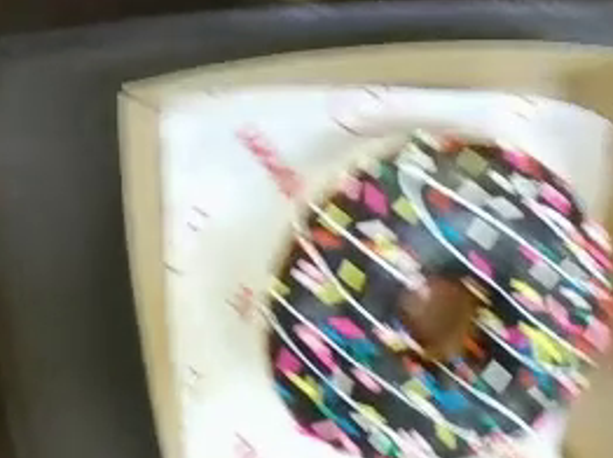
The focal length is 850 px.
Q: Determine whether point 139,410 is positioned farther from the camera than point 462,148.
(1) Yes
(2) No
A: (1)
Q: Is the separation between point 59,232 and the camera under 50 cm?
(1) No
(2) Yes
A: (2)
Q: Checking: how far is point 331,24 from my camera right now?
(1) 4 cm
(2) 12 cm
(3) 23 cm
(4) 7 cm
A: (3)
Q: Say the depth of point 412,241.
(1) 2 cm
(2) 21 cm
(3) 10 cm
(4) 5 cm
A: (2)
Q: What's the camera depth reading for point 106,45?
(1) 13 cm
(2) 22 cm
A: (2)
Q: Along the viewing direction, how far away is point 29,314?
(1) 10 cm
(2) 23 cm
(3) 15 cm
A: (2)
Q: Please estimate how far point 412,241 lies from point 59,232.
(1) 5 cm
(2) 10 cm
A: (2)
